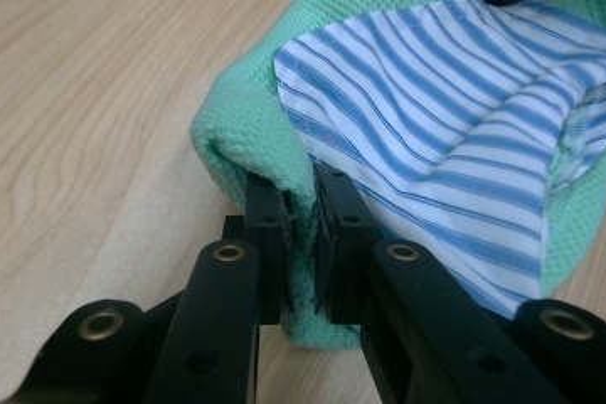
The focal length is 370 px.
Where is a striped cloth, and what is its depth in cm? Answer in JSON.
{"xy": [438, 93], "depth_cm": 13.2}
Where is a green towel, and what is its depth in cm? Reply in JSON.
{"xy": [246, 140], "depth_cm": 9.0}
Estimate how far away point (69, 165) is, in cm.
12.9
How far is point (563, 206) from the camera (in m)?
0.112
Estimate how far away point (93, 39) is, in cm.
15.2
